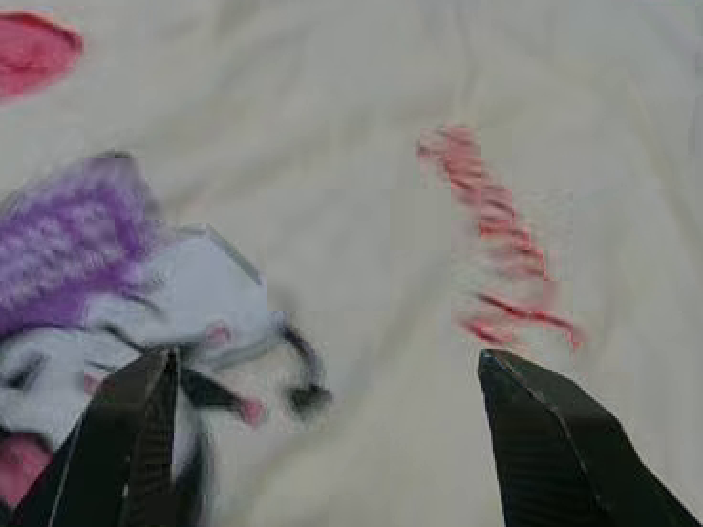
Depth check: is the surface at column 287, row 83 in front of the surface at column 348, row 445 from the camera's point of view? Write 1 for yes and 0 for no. 0
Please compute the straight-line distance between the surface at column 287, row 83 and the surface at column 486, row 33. 121 mm
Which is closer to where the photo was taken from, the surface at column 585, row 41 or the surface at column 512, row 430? the surface at column 512, row 430
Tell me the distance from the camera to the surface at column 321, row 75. 432 mm
